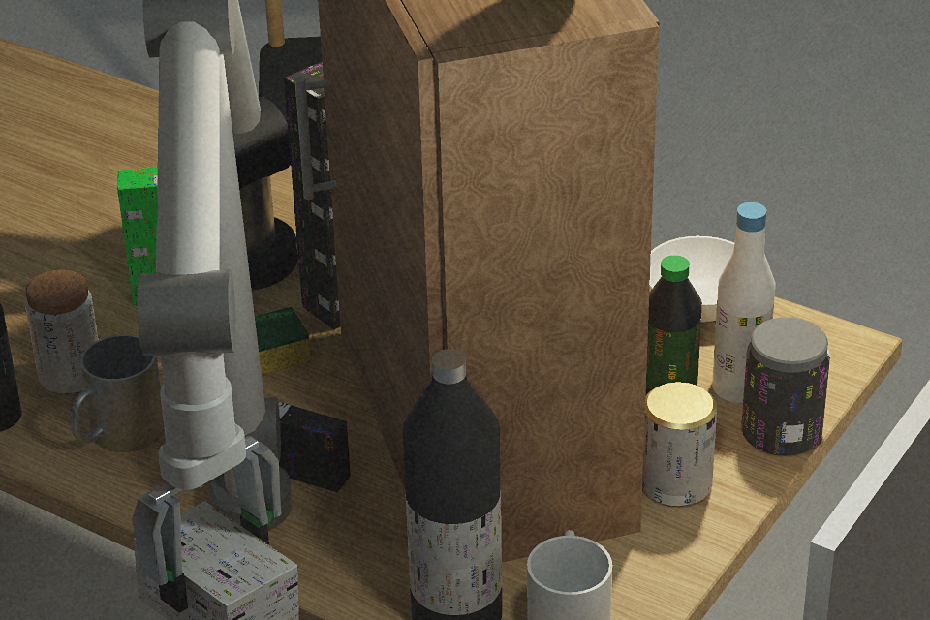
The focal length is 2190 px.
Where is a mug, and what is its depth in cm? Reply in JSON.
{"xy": [119, 395], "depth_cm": 227.7}
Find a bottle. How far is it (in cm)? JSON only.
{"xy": [741, 301], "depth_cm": 228.8}
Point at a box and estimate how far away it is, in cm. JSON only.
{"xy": [314, 448], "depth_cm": 224.0}
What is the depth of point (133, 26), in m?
4.801
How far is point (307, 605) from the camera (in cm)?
213.2
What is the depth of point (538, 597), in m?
2.024
